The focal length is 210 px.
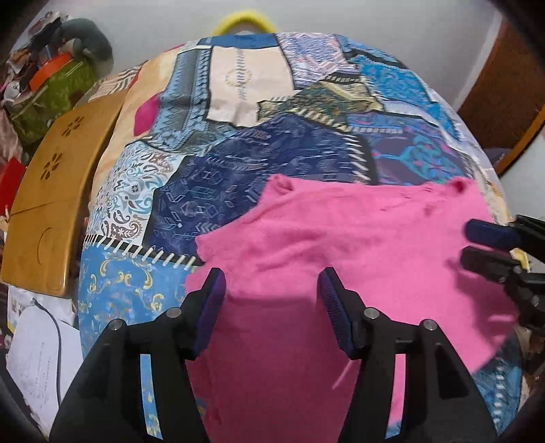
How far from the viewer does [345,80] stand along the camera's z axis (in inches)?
12.99

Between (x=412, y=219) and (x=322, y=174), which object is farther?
(x=322, y=174)

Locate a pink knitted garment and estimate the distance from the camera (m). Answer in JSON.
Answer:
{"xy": [341, 245], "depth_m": 0.116}

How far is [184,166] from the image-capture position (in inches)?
8.03

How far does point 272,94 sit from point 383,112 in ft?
0.677

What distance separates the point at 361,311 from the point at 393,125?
27.9 cm

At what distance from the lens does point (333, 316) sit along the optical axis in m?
0.087

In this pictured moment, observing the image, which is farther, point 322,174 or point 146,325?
point 322,174

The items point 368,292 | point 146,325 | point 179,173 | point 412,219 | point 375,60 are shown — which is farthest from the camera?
point 375,60

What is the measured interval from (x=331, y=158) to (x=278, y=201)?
0.255 ft

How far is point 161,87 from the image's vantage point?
0.296m

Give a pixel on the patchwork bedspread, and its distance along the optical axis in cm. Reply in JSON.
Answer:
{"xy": [273, 153], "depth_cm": 20.8}

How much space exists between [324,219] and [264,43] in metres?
0.534

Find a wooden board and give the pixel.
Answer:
(51, 191)

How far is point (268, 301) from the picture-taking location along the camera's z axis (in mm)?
107

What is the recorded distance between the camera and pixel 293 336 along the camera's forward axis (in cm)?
9.8

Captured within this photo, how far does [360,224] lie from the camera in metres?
0.127

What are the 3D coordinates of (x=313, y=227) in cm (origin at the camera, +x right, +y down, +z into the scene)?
(2.4, 0.4, 12.1)

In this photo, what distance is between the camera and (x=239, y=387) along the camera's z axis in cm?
8.7

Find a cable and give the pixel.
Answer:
[59,353]

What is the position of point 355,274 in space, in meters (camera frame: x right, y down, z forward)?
(0.047, 0.031, 0.110)
